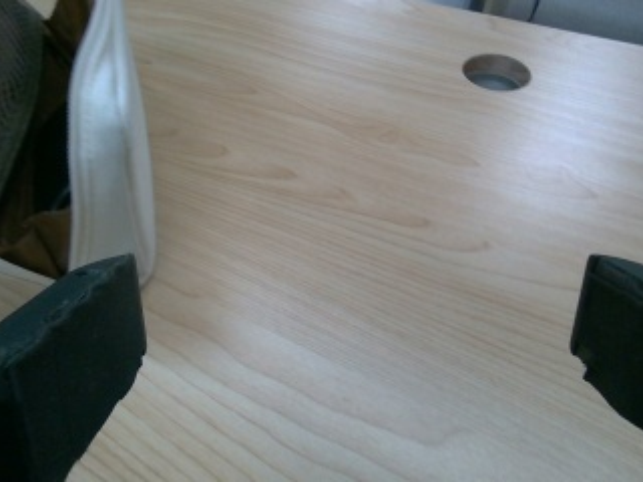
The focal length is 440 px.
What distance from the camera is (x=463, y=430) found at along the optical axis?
176 mm

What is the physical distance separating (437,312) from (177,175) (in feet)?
0.56

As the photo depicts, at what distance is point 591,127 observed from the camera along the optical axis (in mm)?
284

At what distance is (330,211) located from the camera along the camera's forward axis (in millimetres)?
247

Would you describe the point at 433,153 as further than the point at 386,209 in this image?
Yes

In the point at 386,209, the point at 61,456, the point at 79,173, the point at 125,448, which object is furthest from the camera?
the point at 386,209

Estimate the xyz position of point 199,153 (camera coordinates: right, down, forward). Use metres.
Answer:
(-0.078, -0.056, 0.279)

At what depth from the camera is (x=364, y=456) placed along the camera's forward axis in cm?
17.1

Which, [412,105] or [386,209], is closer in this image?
[386,209]

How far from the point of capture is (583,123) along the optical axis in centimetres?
28.7

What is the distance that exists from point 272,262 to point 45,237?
102 millimetres

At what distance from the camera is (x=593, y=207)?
0.24 meters

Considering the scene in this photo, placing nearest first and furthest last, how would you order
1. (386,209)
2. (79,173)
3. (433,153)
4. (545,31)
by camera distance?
(79,173) < (386,209) < (433,153) < (545,31)

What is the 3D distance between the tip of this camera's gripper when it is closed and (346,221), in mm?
131

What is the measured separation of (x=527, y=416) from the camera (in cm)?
17.9

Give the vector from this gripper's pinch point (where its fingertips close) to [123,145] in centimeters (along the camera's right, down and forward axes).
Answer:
(-8.1, -4.1, 4.7)

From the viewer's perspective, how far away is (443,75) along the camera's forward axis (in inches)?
12.74

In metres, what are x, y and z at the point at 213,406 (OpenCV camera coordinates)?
(-0.045, 0.070, 0.184)

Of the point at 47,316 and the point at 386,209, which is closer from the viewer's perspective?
the point at 47,316

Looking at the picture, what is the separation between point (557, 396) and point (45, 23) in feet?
1.16

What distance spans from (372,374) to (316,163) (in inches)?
5.33

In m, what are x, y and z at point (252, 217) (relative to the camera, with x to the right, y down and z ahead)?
(-0.039, -0.013, 0.246)

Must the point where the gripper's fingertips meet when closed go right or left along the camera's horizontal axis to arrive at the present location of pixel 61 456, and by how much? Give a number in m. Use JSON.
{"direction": "left", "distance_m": 0.047}

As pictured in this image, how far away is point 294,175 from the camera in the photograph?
0.870 ft

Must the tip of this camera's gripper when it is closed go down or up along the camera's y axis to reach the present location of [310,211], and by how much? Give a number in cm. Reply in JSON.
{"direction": "up", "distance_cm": 2.3}

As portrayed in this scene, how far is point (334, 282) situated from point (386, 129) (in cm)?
12.2

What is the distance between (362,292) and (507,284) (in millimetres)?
72
